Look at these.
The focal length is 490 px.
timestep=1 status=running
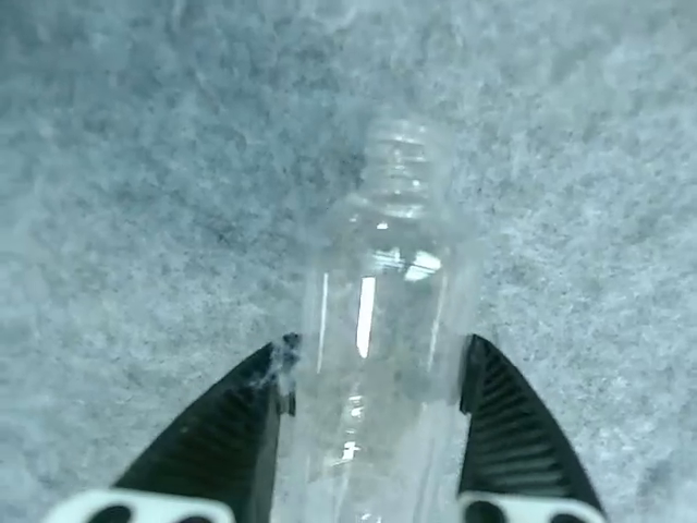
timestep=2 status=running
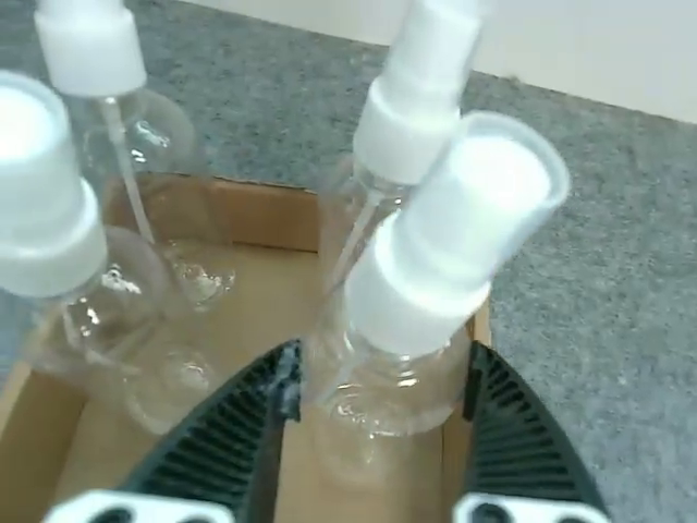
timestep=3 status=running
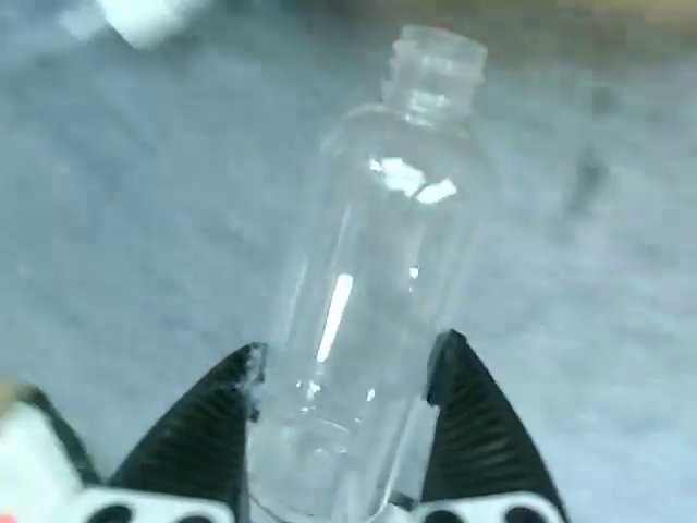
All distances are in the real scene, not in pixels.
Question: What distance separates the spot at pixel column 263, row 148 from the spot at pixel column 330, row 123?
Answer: 0.025 metres.

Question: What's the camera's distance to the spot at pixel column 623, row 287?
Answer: 0.185 metres.

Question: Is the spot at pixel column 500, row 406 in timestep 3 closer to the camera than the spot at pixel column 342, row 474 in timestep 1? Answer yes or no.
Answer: Yes.

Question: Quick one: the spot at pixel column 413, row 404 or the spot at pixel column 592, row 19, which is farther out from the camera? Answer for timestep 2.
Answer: The spot at pixel column 592, row 19.

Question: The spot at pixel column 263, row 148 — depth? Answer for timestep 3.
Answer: 0.169 metres.

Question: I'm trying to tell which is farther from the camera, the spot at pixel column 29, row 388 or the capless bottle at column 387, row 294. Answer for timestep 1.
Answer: The spot at pixel column 29, row 388.

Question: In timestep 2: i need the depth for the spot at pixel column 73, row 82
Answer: 0.121 metres.

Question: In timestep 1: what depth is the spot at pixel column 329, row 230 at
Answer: 0.126 metres.

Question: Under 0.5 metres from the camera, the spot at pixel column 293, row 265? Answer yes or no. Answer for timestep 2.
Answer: Yes.

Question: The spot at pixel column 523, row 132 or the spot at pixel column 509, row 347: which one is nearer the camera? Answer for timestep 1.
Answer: The spot at pixel column 523, row 132.

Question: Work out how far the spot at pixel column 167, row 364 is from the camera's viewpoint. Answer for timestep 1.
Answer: 0.144 metres.

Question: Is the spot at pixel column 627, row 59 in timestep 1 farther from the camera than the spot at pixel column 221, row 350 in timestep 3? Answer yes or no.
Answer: No.

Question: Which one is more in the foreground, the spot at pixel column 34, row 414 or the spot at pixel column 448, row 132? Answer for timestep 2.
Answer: The spot at pixel column 448, row 132.

